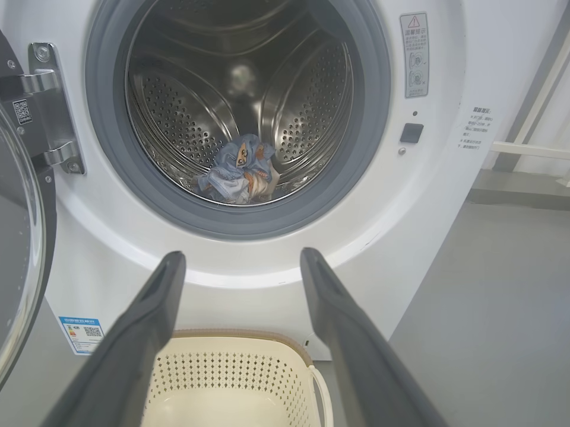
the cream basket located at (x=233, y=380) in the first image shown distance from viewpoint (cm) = 48.6
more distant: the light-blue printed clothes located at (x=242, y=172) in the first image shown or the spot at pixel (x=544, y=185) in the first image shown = spot at pixel (x=544, y=185) in the first image shown
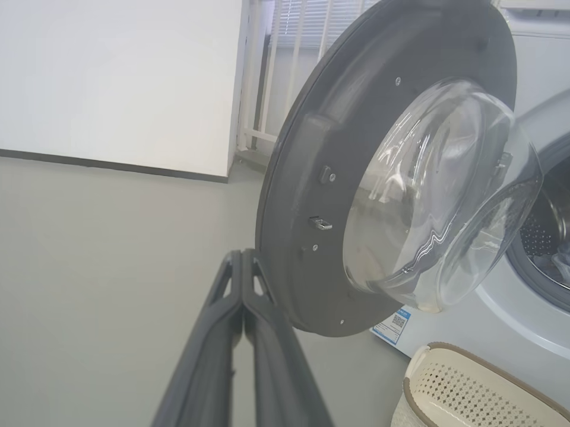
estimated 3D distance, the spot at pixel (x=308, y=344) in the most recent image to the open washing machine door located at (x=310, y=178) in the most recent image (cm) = 58.4
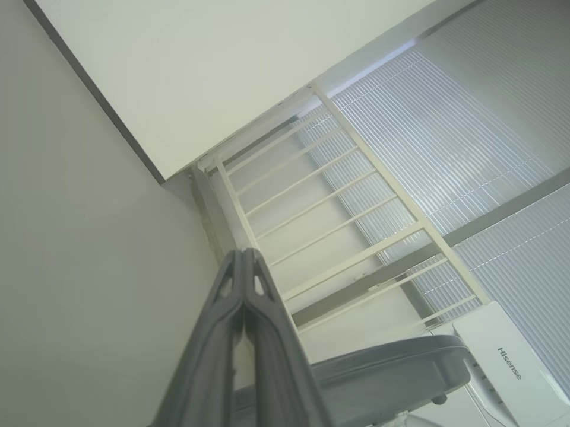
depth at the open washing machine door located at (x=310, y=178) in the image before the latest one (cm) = 25.2
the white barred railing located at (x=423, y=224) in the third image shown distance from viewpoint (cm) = 130.9
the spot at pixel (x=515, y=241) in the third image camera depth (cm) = 129.8
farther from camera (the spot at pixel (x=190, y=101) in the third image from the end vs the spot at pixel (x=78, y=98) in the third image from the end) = spot at pixel (x=190, y=101) in the third image from the end
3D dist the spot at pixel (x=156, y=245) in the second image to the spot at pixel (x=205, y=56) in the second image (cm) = 100.4
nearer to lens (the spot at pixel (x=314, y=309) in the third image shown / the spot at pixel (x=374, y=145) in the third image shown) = spot at pixel (x=314, y=309) in the third image shown
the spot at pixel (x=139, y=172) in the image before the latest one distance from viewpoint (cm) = 159.2
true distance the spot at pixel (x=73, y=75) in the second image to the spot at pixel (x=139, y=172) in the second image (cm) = 59.9
